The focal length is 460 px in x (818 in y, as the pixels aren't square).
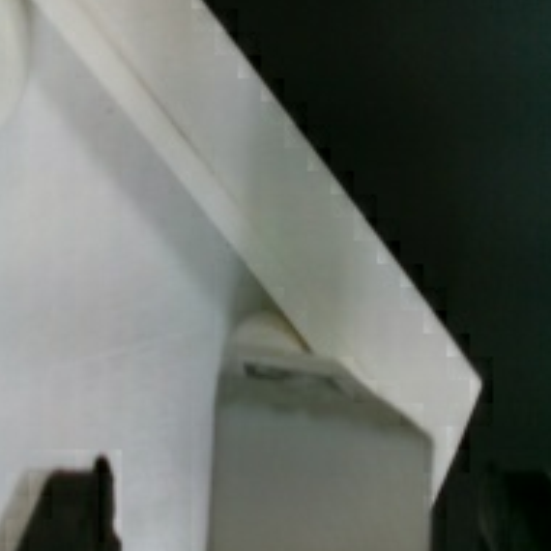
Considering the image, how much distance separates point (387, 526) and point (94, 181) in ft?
0.397

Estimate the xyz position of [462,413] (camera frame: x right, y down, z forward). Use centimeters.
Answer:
(5.9, 2.4, 14.7)

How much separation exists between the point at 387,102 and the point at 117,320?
0.104 m

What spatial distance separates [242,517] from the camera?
6.7 centimetres

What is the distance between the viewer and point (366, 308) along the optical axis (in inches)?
5.57

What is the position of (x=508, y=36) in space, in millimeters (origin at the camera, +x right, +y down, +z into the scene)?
(84, -48, 166)

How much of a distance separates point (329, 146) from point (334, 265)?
33mm

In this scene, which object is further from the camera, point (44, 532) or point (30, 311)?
point (30, 311)

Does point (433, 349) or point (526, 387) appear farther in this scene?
point (526, 387)

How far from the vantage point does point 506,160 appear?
0.170m

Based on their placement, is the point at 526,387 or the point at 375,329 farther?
the point at 526,387

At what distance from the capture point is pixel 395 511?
0.229ft

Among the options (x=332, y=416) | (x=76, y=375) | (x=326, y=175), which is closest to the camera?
(x=332, y=416)

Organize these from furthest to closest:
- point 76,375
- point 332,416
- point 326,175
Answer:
point 76,375 > point 326,175 > point 332,416

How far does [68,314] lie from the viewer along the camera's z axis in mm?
156

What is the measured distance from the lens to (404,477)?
0.229 ft

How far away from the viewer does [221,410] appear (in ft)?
0.217

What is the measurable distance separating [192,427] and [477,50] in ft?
0.416

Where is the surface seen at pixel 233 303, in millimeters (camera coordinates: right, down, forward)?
(-15, 5, 161)

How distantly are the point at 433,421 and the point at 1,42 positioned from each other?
0.145 meters

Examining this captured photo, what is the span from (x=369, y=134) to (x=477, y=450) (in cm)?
7.9

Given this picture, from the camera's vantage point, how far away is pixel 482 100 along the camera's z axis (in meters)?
0.167

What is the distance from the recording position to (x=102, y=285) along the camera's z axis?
0.157m
